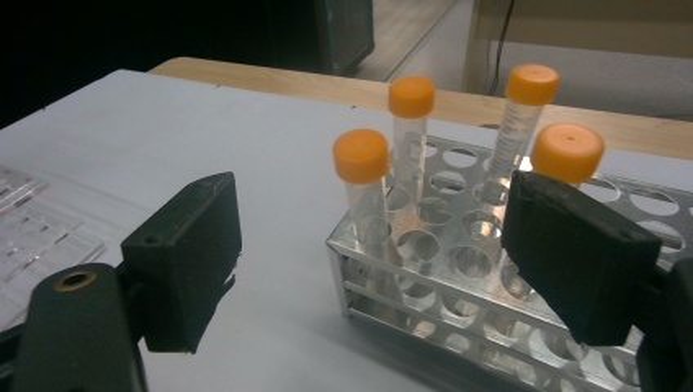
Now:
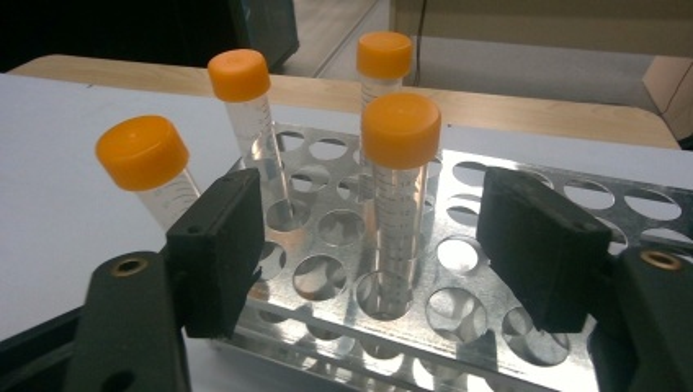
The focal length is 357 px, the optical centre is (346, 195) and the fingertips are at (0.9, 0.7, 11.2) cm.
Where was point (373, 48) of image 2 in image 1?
[527, 79]
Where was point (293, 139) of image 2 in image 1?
[429, 148]
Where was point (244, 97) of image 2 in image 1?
[414, 114]
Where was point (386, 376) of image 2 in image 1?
[505, 347]
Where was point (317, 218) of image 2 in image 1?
[460, 215]
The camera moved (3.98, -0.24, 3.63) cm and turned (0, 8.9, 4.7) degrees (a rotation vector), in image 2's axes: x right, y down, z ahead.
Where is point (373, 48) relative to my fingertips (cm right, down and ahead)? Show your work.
In image 1: (527, 79)
Lens distortion: small
Without the rotation = (527, 79) rotated by (0, -8.9, -4.7) degrees = (453, 75)
Parallax in x = 453 - 373 = 80 px
Pixels from centre = 453 - 346 = 107 px
Depth = (focal length · move right - pixels from centre · move ahead) / parallax = (357 · 3.98 - 107 · 3.63) / 80 = (1420.86 - 388.41) / 80 = 1032.45 / 80 = 12.9 cm
Right of the camera = (x - centre x) · depth / focal length = (373 - 346) · 12.9 / 357 = 1.0 cm
Down from the camera = (y - centre y) · depth / focal length = (48 - 195) · 12.9 / 357 = -5.3 cm
Offset = (right, down, depth) - fingertips = (1.0, -5.3, 12.9) - (0.9, 0.7, 11.2) = (0.1, -6.0, 1.7) cm
Is that point where the fingertips would close? no
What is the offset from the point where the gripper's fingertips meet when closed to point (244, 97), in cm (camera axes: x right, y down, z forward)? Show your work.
In image 1: (414, 114)
Lens distortion: small
Without the rotation = (414, 114) rotated by (0, -8.9, -4.7) degrees = (351, 112)
Parallax in x = 351 - 244 = 107 px
Pixels from centre = 351 - 346 = 5 px
Depth = (focal length · move right - pixels from centre · move ahead) / parallax = (357 · 3.98 - 5 · 3.63) / 107 = (1420.86 - 18.15) / 107 = 1402.71 / 107 = 13.1 cm
Right of the camera = (x - centre x) · depth / focal length = (244 - 346) · 13.1 / 357 = -3.7 cm
Down from the camera = (y - centre y) · depth / focal length = (97 - 195) · 13.1 / 357 = -3.6 cm
Offset = (right, down, depth) - fingertips = (-3.7, -3.6, 13.1) - (0.9, 0.7, 11.2) = (-4.6, -4.3, 1.9) cm
Is that point where the fingertips would close? no
